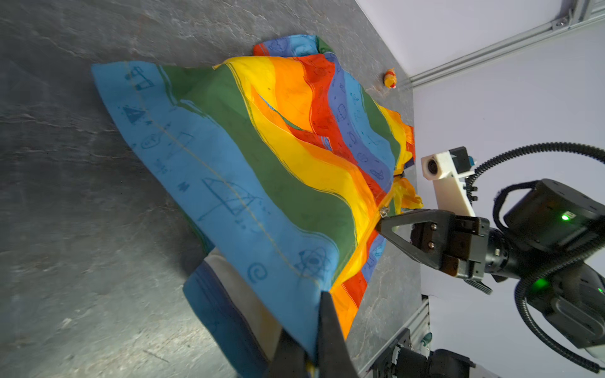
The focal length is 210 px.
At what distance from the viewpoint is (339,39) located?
1.346ft

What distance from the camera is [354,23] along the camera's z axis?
0.465 m

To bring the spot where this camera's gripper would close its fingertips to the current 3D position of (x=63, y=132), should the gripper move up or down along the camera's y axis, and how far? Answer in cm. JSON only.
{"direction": "up", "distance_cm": 8.4}

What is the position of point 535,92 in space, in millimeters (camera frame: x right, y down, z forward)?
(645, -246, 594)

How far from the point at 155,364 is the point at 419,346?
712mm

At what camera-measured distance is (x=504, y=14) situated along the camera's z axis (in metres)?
0.539

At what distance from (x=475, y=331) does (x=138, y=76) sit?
931mm

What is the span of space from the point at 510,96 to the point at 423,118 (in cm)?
22.9

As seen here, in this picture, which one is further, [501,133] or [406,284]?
[501,133]

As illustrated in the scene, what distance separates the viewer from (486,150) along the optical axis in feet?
2.124

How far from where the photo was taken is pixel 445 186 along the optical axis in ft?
0.854

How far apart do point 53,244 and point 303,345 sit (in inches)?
6.84

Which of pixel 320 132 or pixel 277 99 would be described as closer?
pixel 277 99

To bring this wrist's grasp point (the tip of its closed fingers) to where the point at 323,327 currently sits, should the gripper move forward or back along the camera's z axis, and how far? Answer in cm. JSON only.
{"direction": "back", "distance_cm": 2.5}

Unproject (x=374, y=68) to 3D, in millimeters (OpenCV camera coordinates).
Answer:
(173, -272, 528)

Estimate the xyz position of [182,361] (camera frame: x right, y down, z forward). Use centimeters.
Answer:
(-10.5, 14.0, 18.2)

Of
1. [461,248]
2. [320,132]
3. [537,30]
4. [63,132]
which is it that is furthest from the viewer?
[537,30]

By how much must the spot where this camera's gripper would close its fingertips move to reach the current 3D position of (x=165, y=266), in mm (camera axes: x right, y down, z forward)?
(-116, 12, 83)

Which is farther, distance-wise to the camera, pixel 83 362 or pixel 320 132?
pixel 320 132

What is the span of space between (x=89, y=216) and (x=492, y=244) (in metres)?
0.376

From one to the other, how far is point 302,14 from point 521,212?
38.2 centimetres

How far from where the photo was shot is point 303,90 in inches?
10.91

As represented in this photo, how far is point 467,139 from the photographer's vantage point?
0.679 metres

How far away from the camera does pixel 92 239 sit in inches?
5.80

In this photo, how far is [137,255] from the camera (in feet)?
0.539

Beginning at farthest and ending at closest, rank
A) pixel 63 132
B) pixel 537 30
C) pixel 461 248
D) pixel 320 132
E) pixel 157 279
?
pixel 537 30 > pixel 320 132 > pixel 461 248 > pixel 157 279 > pixel 63 132

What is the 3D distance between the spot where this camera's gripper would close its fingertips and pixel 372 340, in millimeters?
430
